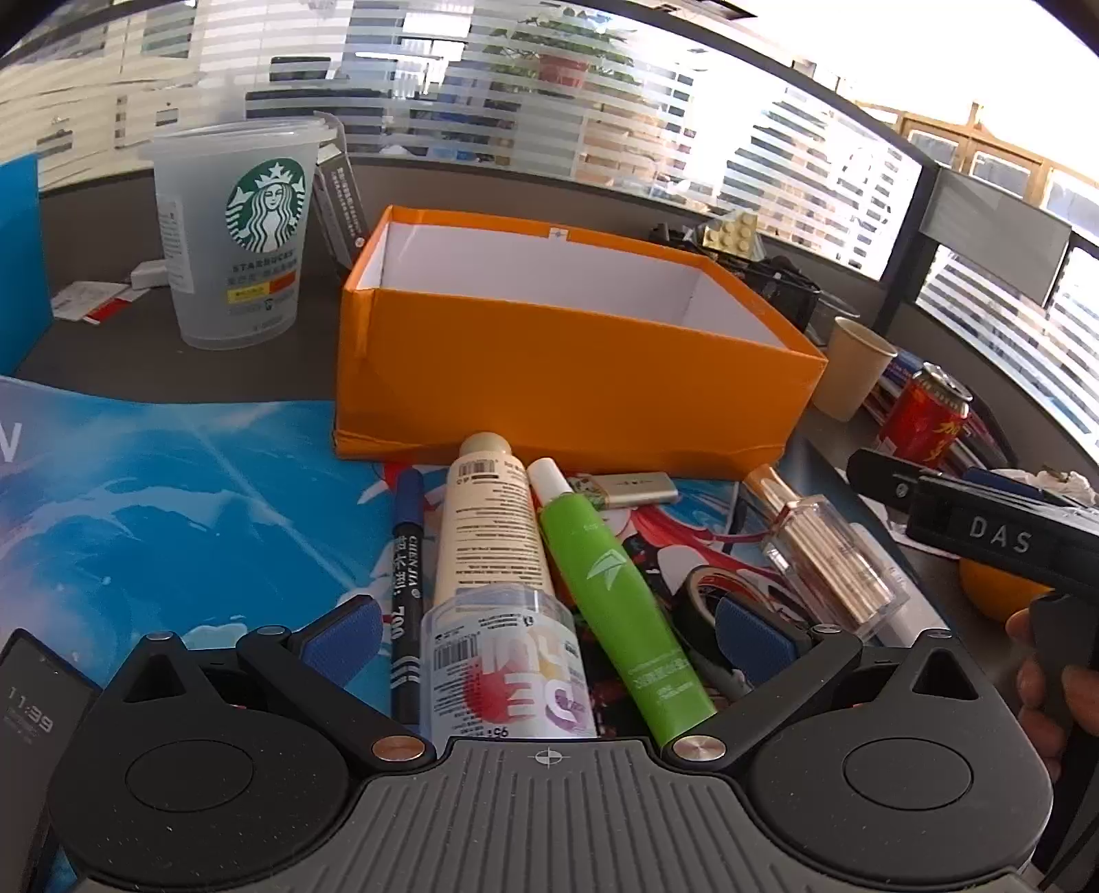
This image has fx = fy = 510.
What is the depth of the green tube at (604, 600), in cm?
22.7
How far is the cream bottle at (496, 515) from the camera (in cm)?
23.9
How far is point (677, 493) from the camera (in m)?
0.304
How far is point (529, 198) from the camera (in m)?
0.478
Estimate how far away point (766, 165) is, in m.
0.484
